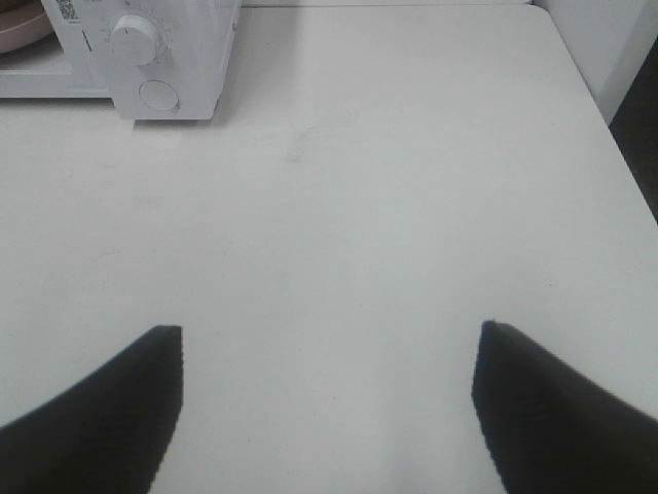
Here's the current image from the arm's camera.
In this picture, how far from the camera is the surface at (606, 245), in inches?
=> 17.1 inches
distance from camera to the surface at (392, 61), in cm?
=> 60.2 centimeters
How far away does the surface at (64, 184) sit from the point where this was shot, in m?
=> 0.484 meters
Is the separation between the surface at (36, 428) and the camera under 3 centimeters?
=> Nope
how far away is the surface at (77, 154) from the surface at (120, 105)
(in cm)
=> 6.5 centimeters
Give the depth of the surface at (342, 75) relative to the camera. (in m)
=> 0.586 meters
